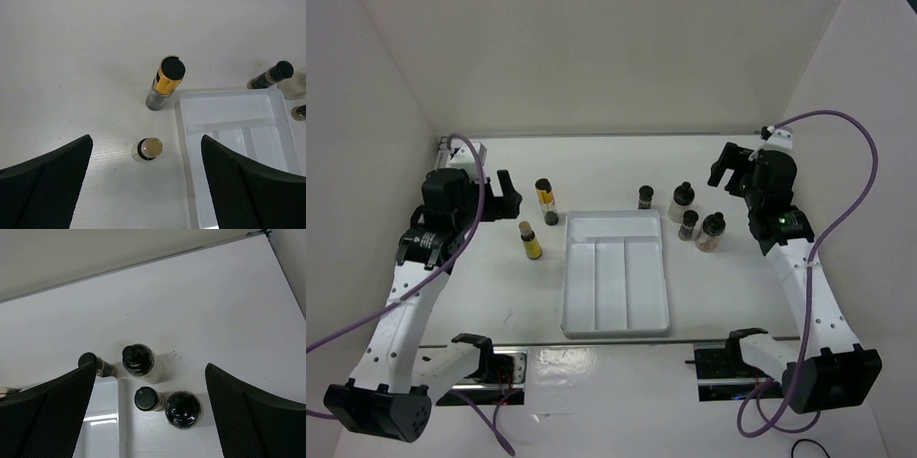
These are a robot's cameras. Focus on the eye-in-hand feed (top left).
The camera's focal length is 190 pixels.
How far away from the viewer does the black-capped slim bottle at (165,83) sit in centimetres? 29.1
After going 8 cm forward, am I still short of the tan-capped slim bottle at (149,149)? no
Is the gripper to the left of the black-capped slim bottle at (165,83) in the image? yes
